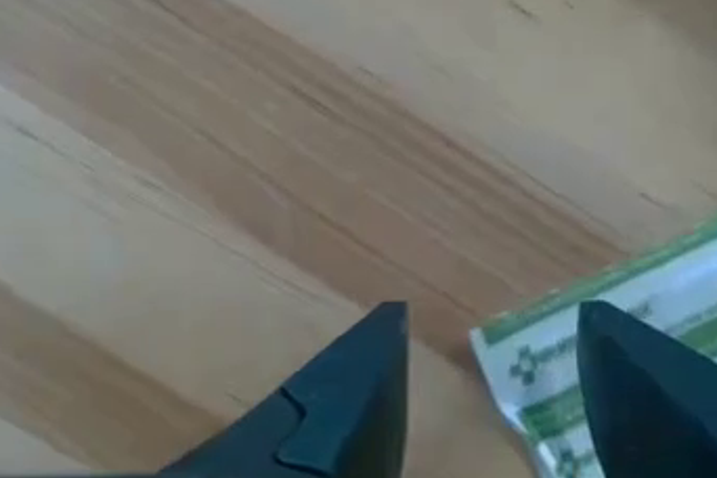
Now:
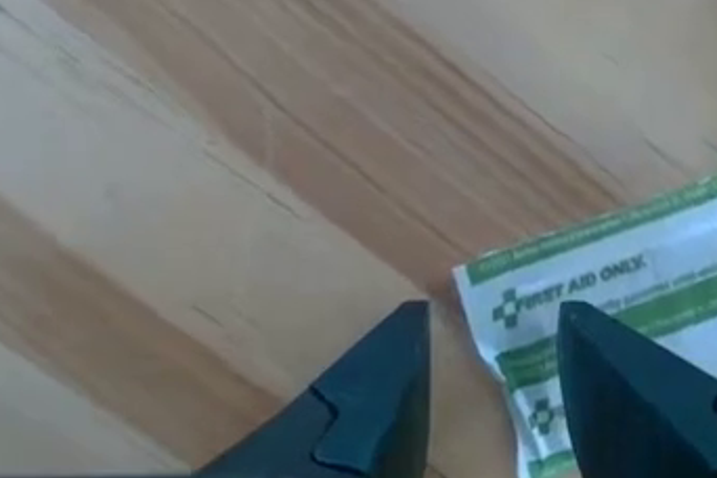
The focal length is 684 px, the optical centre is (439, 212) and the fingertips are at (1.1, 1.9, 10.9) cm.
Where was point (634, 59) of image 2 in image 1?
[622, 119]
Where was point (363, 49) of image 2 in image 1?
[367, 137]
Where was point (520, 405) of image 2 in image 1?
[545, 457]
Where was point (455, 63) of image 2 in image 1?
[454, 141]
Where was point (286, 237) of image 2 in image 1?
[308, 320]
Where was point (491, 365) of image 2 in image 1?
[513, 421]
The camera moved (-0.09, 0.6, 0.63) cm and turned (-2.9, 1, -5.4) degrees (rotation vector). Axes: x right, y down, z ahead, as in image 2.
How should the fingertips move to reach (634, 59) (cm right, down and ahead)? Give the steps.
In image 1: (622, 119)
Lens distortion: small
Without the rotation = (622, 119) rotated by (2.9, -1, 5.4) degrees = (620, 101)
Disparity in y = 101 - 59 = 42 px
Pixels from centre = 101 - 212 = -111 px
Depth = (focal length · move down - pixels from centre · move ahead) / disparity = (684 · 0.6 - (-111) · 0.63) / 42 = (410.4 - (-69.93)) / 42 = 480.33 / 42 = 11.4 cm
Right of the camera = (x - centre x) · depth / focal length = (634 - 439) · 11.4 / 684 = 3.2 cm
Down from the camera = (y - centre y) · depth / focal length = (59 - 212) · 11.4 / 684 = -2.6 cm
From the fingertips = (right, down, depth) - fingertips = (3.2, -2.6, 11.4) - (1.1, 1.9, 10.9) = (2.1, -4.5, 0.5) cm
Would closing now pinch that exact spot? no
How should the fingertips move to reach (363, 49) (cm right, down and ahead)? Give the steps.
In image 1: (367, 137)
Lens distortion: small
Without the rotation = (367, 137) rotated by (2.9, -1, 5.4) degrees = (363, 95)
Disparity in y = 95 - 49 = 46 px
Pixels from centre = 95 - 212 = -117 px
Depth = (focal length · move down - pixels from centre · move ahead) / disparity = (684 · 0.6 - (-117) · 0.63) / 46 = (410.4 - (-73.71)) / 46 = 484.11 / 46 = 10.5 cm
Right of the camera = (x - centre x) · depth / focal length = (363 - 439) · 10.5 / 684 = -1.2 cm
Down from the camera = (y - centre y) · depth / focal length = (49 - 212) · 10.5 / 684 = -2.5 cm
From the fingertips = (right, down, depth) - fingertips = (-1.2, -2.5, 10.5) - (1.1, 1.9, 10.9) = (-2.3, -4.4, -0.4) cm
Would closing now pinch that exact spot? no
